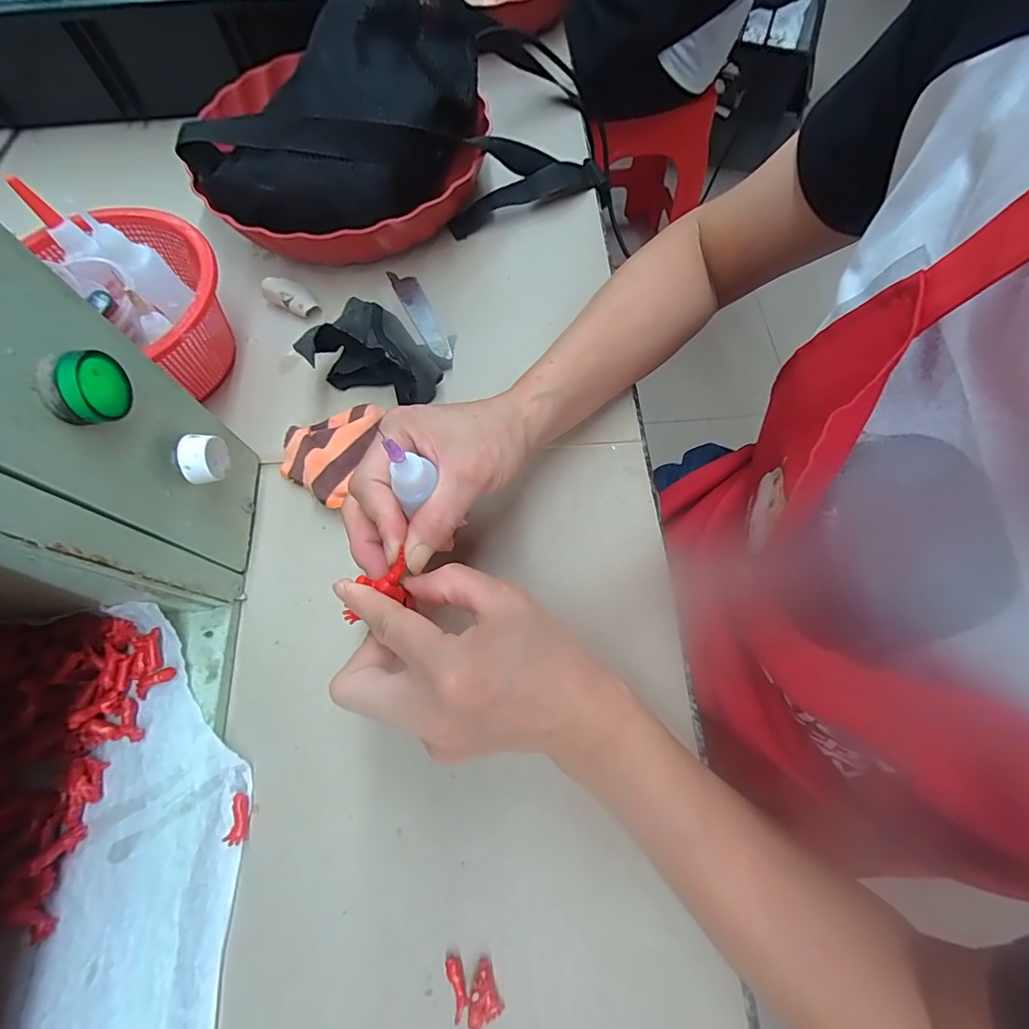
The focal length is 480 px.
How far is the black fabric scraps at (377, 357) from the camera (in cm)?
34.9
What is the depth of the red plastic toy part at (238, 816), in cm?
25.5
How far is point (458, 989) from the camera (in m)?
0.226
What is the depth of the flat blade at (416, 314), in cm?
39.2
